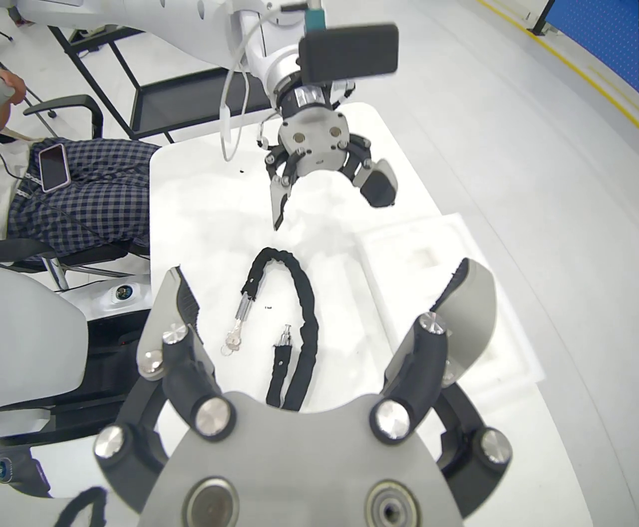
As seen in the photo, which lies farther from the camera: point column 525, row 219 or point column 208, row 308? Return JSON. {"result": "point column 525, row 219"}
How far away from the viewer does the key at column 234, row 342 sit? (in centimetres) Return JSON. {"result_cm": 40.5}
Camera distance of point column 521, row 309? (in centimetres) Return JSON. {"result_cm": 100.4}
Need depth of the lock at column 307, row 310 from the camera. (in centimetres) Return JSON. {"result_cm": 40.5}
